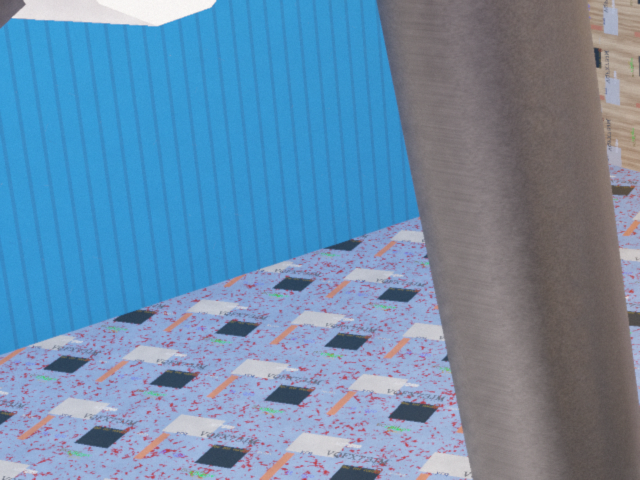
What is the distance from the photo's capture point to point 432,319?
3.389 m

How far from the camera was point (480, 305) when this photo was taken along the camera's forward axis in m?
0.505

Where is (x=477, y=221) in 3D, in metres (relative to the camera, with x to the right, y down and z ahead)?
(0.048, -0.006, 0.486)

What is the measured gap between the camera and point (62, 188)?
3.408 metres

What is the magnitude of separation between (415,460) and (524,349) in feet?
7.614

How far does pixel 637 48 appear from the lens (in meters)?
4.087

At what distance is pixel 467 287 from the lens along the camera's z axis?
1.656ft

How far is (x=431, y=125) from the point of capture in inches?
18.76

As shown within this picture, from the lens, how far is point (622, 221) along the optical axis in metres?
3.856

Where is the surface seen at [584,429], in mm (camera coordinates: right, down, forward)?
(88, 63, 527)

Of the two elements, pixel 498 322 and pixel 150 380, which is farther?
pixel 150 380

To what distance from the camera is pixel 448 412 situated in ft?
9.732

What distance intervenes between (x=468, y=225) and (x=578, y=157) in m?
0.039

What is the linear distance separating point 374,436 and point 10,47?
3.661 feet

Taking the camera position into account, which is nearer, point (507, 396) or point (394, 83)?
point (394, 83)

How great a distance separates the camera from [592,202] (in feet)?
1.617

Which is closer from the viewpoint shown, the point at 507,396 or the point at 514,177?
the point at 514,177

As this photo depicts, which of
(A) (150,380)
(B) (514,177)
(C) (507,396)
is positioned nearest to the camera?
(B) (514,177)

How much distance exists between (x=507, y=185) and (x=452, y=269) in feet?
0.130

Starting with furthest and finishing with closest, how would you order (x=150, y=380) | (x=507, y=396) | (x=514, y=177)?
(x=150, y=380) > (x=507, y=396) > (x=514, y=177)

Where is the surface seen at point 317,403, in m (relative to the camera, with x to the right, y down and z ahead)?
(-0.005, 0.315, 3.052)

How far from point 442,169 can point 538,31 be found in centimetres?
5.4

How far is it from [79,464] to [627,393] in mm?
2452
